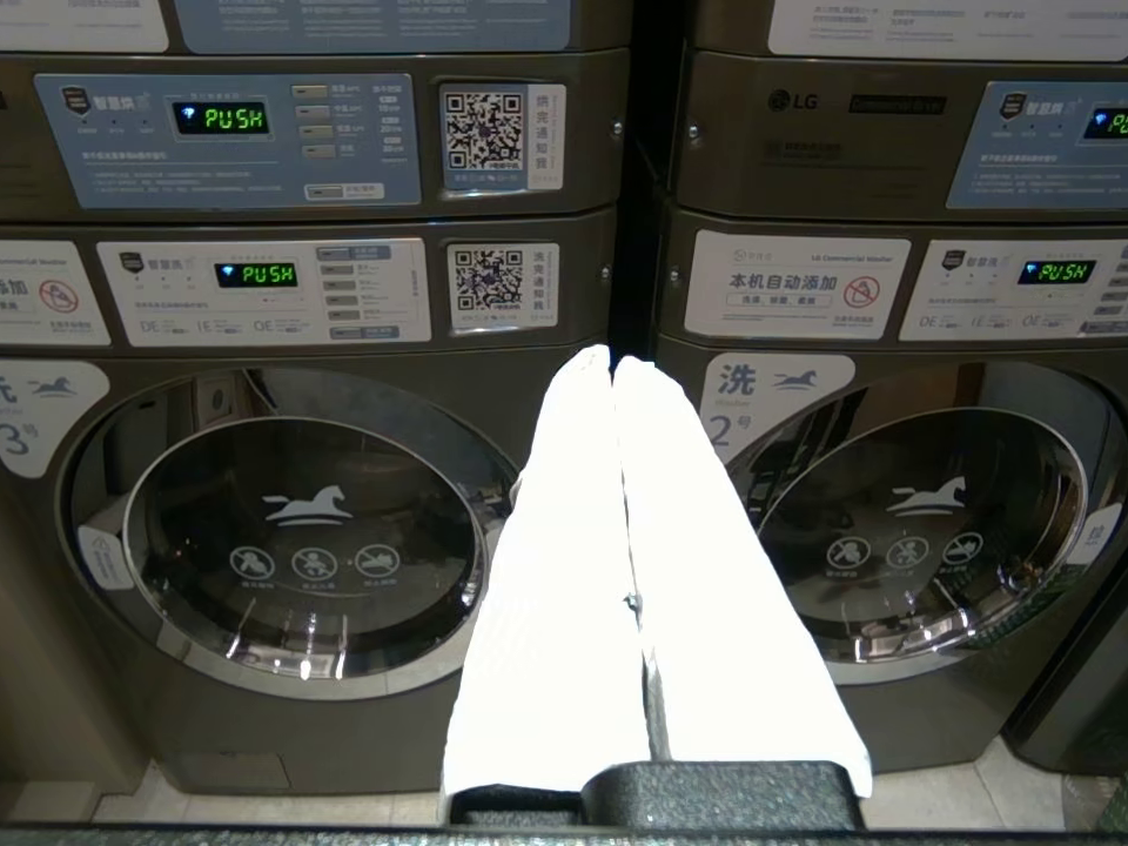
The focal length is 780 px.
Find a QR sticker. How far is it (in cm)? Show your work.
Position in the image: (501, 274)
Endpoints: (451, 288), (556, 286)
Apparent span = √((556 − 451)² + (288 − 286)²) = 105 px
True span ≈ 9.7 cm
Distance = focal length × true span ÷ apparent span = 780 × 9.7 ÷ 105 = 72.1 cm
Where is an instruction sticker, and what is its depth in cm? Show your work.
Position in the image: (778, 286)
Endpoints: (689, 282), (895, 291)
Apparent span = √((895 − 689)² + (291 − 282)²) = 206 px
True span ≈ 19.3 cm
Distance = focal length × true span ÷ apparent span = 780 × 19.3 ÷ 206 = 73.1 cm
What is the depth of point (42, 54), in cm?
56.5
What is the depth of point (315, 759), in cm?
119.9
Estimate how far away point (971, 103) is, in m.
0.611
